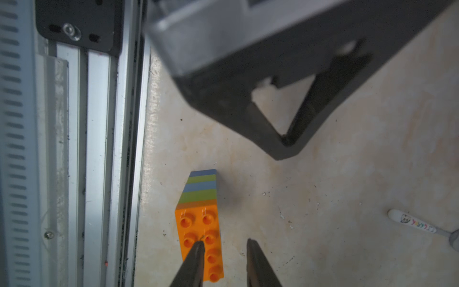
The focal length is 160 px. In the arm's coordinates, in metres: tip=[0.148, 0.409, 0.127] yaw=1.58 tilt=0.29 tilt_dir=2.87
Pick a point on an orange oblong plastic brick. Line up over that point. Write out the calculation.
Orange oblong plastic brick: pixel (196, 211)
Spot straight below the gripper: (219, 177)
Offset right in the picture ≈ -0.019 m
Offset up in the picture ≈ 0.009 m (measured in the arm's xy plane; from this camera angle, the point appears below the landing spot)
Picture right, in the arm's axes = (cos(yaw), sin(yaw)) = (cos(1.58), sin(1.58)) = (-0.009, 1.000)
Picture up, in the arm's axes = (-sin(yaw), cos(yaw)) = (-1.000, -0.009)
Move = offset right * picture right + offset up * picture up = -0.019 * (-0.009, 1.000) + 0.009 * (-1.000, -0.009) = (-0.009, -0.019) m
Goal = tip + move = (0.148, 0.409) + (-0.009, -0.019) = (0.139, 0.390) m
Distance to move = sqrt((-0.009)^2 + (-0.019)^2) = 0.021 m
Lined up already (within 0.02 m)? 0.021 >= 0.02, so no
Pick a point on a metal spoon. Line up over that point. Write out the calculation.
Metal spoon: pixel (397, 215)
Spot straight below the gripper: (219, 177)
Offset right in the picture ≈ 0.253 m
Offset up in the picture ≈ -0.055 m
Picture right, in the arm's axes = (cos(yaw), sin(yaw)) = (cos(1.58), sin(1.58)) = (-0.009, 1.000)
Picture up, in the arm's axes = (-sin(yaw), cos(yaw)) = (-1.000, -0.009)
Move = offset right * picture right + offset up * picture up = 0.253 * (-0.009, 1.000) + (-0.055) * (-1.000, -0.009) = (0.053, 0.253) m
Goal = tip + move = (0.148, 0.409) + (0.053, 0.253) = (0.201, 0.662) m
Distance to move = sqrt(0.053^2 + 0.253^2) = 0.258 m
Lined up already (within 0.02 m)? 0.258 >= 0.02, so no
